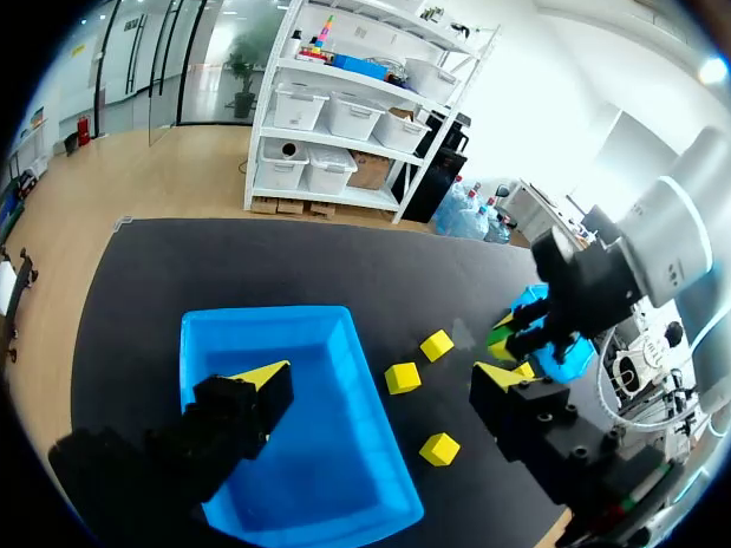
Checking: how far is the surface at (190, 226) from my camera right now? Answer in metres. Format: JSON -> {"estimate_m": 0.333}
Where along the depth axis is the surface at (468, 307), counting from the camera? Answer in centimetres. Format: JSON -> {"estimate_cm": 43.7}
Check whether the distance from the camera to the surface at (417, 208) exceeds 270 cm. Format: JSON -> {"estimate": false}
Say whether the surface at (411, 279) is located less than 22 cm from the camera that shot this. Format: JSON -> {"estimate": false}
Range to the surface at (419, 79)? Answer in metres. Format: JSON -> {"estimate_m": 1.110}
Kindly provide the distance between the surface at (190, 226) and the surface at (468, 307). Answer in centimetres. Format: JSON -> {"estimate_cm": 51.5}
